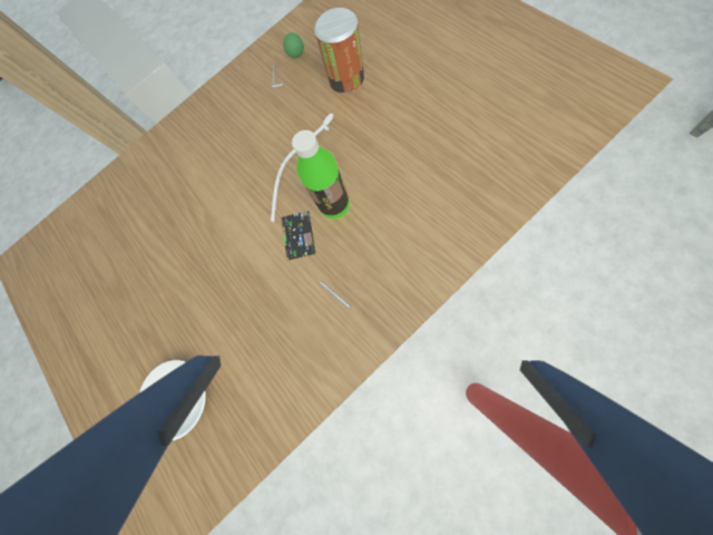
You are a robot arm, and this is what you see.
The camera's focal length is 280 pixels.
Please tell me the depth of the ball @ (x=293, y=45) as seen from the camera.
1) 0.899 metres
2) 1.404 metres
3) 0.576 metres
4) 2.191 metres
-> 3
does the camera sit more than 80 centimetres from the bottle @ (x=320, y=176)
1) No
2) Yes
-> 1
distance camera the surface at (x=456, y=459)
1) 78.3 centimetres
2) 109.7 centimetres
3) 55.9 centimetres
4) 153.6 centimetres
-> 2
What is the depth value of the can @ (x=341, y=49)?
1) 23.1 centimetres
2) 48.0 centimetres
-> 2
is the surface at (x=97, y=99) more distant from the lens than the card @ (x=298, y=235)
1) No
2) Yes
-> 2
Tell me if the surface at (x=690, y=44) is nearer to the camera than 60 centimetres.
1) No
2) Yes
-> 1
